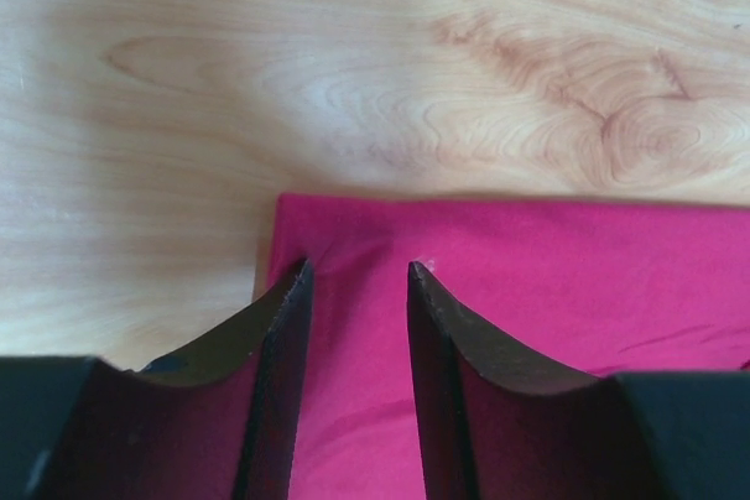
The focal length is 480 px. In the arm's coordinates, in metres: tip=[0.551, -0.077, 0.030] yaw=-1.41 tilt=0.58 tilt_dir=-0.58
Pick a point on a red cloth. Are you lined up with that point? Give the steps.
Red cloth: at (610, 288)
Spot straight below the gripper: (344, 254)
Offset right in the image ≈ 0.139 m
Offset up in the image ≈ -0.054 m
Image right, in the arm's axes = (cos(yaw), sin(yaw)) = (cos(-1.41), sin(-1.41)) = (0.160, -0.987)
Image up, in the arm's axes = (-sin(yaw), cos(yaw)) = (0.987, 0.160)
Move = offset right · image right + offset up · image up = 0.139 · (0.160, -0.987) + (-0.054) · (0.987, 0.160) = (-0.031, -0.146) m
Goal = tip + move = (0.551, -0.077) + (-0.031, -0.146) = (0.520, -0.223) m
Distance to move = √((-0.031)² + (-0.146)²) = 0.149 m
Lined up (within 0.02 m)? 0.149 ≥ 0.02, so no
